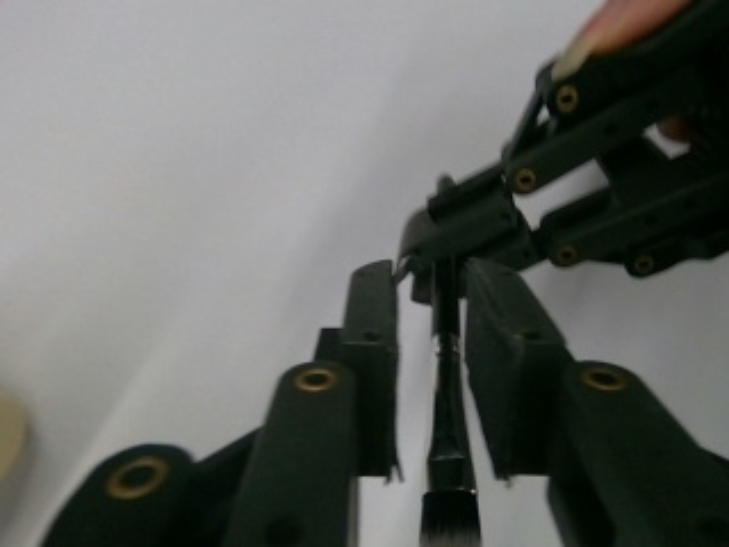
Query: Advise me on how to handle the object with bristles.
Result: Hold its handle, keep the bristles clear.
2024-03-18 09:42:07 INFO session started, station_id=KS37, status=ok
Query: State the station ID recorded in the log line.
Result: The station ID is KS37.
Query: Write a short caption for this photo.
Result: Two black grippers and a slim brush
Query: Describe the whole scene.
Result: Two black jointed grippers meet over a plain white surface, with a slim dark brush between them. A person's fingers are visible at the upper right, and part of a pale yellowish object shows at the left edge.
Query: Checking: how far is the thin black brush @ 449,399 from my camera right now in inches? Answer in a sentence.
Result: It's 3.6 inches away.
